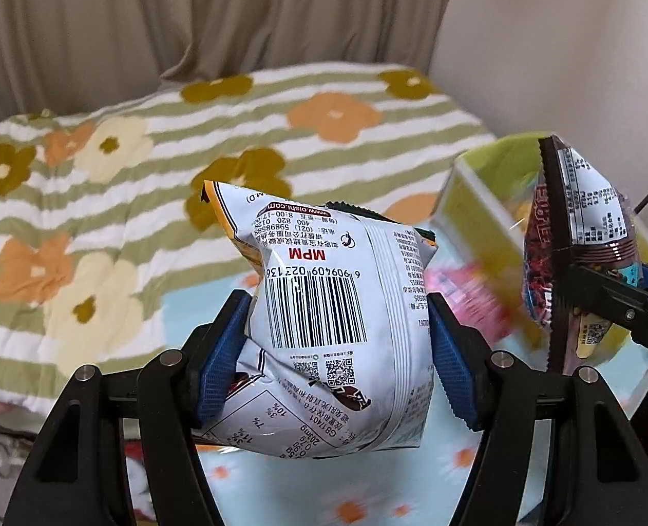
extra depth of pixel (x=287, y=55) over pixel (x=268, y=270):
104.3 centimetres.
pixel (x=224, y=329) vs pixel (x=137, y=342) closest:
Pixel (x=224, y=329).
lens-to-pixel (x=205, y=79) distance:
107.9 centimetres.
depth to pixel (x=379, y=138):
86.8 centimetres.
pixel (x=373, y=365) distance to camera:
9.3 centimetres.
